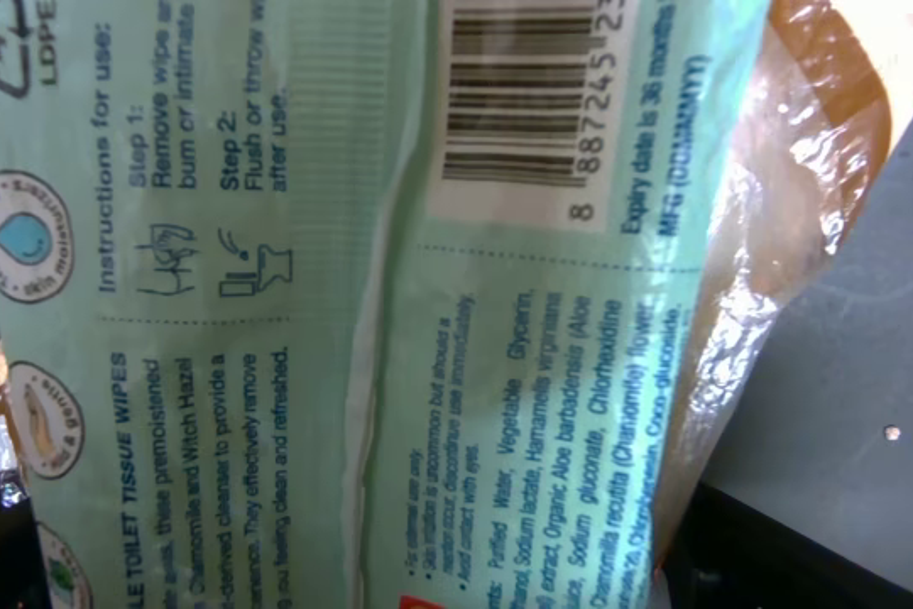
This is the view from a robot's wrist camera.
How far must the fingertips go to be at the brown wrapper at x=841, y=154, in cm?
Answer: 8.1
